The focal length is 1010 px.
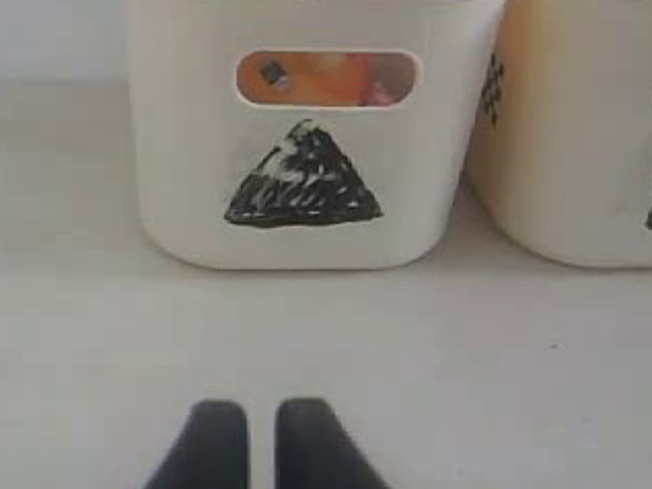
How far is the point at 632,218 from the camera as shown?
0.51 m

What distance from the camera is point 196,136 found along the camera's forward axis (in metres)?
0.45

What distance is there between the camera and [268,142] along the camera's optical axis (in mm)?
447

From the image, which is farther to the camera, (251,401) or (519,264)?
(519,264)

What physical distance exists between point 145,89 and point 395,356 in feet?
0.54

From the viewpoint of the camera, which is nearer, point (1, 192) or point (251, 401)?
point (251, 401)

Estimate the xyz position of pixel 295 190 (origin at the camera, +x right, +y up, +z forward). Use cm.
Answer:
(-1.4, 2.5, 46.5)

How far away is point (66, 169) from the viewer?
574 millimetres

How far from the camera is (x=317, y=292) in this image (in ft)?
1.60

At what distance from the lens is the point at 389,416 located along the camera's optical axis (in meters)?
0.42

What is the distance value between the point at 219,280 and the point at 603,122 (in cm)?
19.5

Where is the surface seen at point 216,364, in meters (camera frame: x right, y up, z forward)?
(-0.047, -0.052, 0.434)

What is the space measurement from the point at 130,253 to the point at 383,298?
129 mm

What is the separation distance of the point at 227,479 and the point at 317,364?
1.135ft

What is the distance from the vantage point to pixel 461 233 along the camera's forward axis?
54.7 centimetres

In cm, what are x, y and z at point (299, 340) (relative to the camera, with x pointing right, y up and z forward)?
(-1.2, -4.3, 45.5)

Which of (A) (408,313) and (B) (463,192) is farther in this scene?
(B) (463,192)

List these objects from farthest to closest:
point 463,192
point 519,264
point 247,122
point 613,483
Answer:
point 463,192 → point 519,264 → point 247,122 → point 613,483

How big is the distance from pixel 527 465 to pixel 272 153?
0.558ft

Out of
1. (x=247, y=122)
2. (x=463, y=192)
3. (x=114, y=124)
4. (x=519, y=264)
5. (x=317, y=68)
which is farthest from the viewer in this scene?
(x=114, y=124)

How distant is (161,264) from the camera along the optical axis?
0.50 m

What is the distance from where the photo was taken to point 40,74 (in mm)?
679

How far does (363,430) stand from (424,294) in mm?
105
